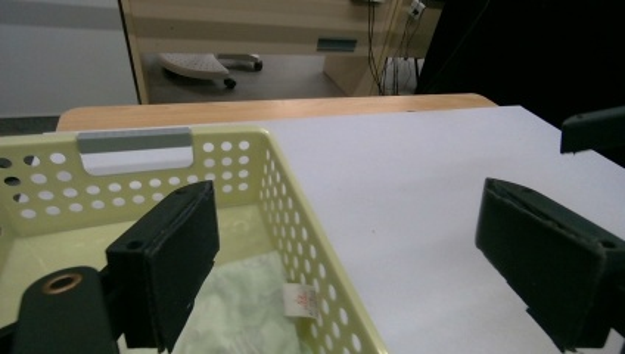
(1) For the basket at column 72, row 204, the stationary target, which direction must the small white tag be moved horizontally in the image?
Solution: left
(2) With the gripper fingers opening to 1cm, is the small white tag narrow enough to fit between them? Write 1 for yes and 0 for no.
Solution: 0
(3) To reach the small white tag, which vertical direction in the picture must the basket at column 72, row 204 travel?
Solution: down
